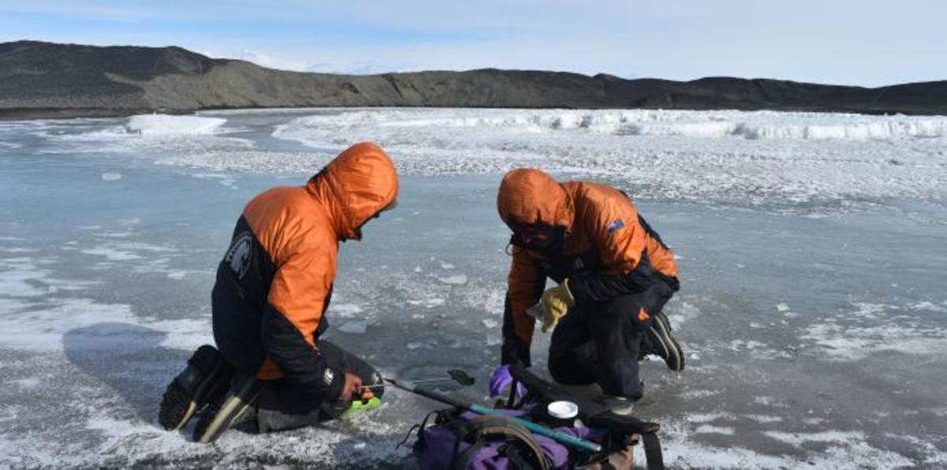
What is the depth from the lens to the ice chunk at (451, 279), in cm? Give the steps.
Edge pixels: (440, 281), (468, 277)
Actual span parallel to the image plane: about 19.0 cm
Apparent span = sqrt((468 - 440)^2 + (281 - 277)^2) = 28 px
Focal length: about 740 px
Depth = focal length * actual span / apparent span = 740 * 19.0 / 28 = 502.1 cm
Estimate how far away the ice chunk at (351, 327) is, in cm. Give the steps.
Edge pixels: (338, 328), (367, 326)
Actual span parallel to the image plane: about 15.8 cm
Apparent span = sqrt((367 - 338)^2 + (328 - 326)^2) = 29 px
Depth = focal length * actual span / apparent span = 740 * 15.8 / 29 = 403.2 cm
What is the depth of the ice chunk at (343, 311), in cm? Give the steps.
Edge pixels: (328, 310), (363, 311)
Actual span parallel to the image plane: about 20.5 cm
Apparent span = sqrt((363 - 328)^2 + (311 - 310)^2) = 35 px
Depth = focal length * actual span / apparent span = 740 * 20.5 / 35 = 433.4 cm
